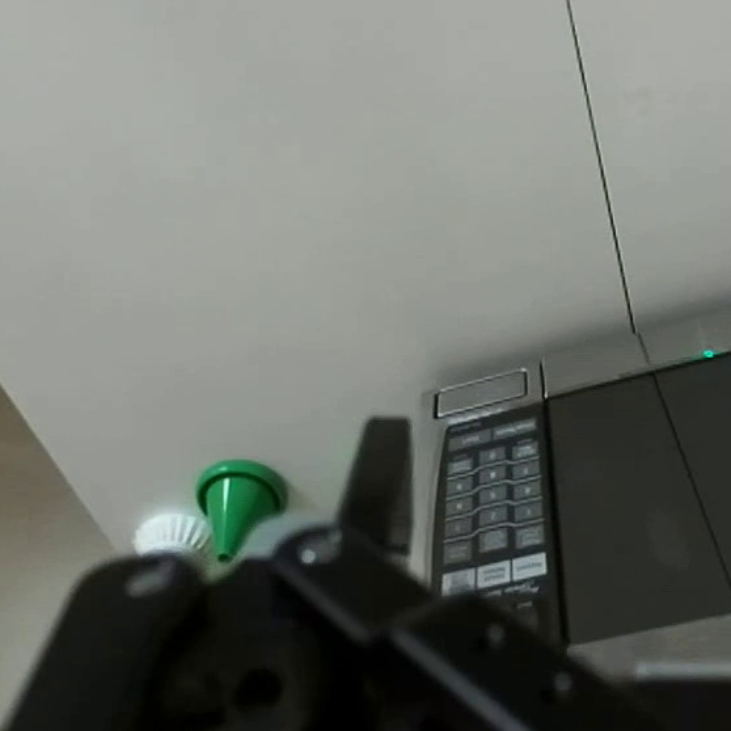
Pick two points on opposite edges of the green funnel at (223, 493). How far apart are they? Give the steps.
Real size ≈ 5.7 cm
Edge pixels: (203, 472), (254, 524)
Size in the image = √((254 - 203)² + (524 - 472)²) = 73 px
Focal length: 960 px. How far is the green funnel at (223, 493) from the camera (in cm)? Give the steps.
Depth = focal length × real size / size in the image = 960 × 5.7 / 73 = 75.0 cm
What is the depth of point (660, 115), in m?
0.579
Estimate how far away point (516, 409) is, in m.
0.611
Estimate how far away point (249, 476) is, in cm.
73.3
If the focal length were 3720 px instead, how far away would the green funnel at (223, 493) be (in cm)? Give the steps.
Depth = focal length × real size / size in the image = 3720 × 5.7 / 73 = 290.5 cm
